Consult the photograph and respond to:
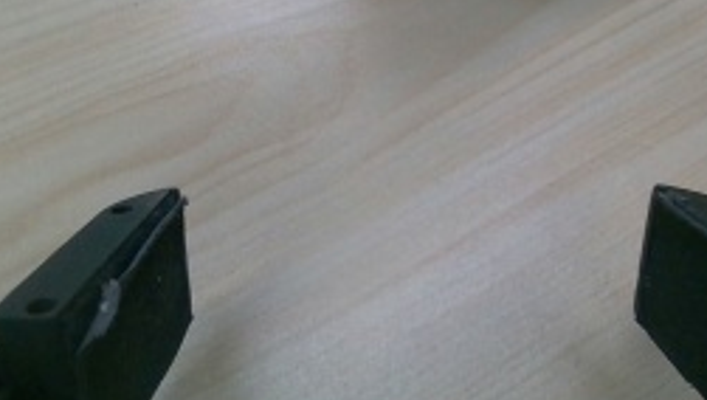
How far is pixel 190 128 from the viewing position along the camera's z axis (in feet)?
0.458

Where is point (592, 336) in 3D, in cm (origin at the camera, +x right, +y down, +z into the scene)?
(4.6, 2.6, 11.7)

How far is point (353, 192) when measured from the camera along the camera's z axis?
0.132 m

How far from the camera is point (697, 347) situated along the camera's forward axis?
0.083 meters

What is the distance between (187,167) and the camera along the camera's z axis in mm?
135

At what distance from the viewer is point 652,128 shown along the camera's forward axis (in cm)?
14.1

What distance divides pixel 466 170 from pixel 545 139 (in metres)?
0.021

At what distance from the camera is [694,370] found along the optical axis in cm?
8.4

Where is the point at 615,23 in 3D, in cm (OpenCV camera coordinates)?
(6.8, -4.6, 15.7)

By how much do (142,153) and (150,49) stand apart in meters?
0.031

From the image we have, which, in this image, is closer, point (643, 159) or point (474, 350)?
point (474, 350)

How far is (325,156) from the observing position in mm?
136

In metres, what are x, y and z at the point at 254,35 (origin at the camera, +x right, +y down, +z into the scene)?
(-0.025, -0.042, 0.154)

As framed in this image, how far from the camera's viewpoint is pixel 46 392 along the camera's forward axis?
65 mm

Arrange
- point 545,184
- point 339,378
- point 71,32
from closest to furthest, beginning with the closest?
point 339,378 → point 545,184 → point 71,32

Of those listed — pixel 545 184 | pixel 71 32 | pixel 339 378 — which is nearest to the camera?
pixel 339 378

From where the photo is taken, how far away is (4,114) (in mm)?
142

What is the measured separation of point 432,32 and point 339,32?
0.93 inches

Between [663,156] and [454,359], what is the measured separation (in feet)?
0.224

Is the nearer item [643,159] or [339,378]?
[339,378]

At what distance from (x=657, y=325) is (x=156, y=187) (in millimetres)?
100

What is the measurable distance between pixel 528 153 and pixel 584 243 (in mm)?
24
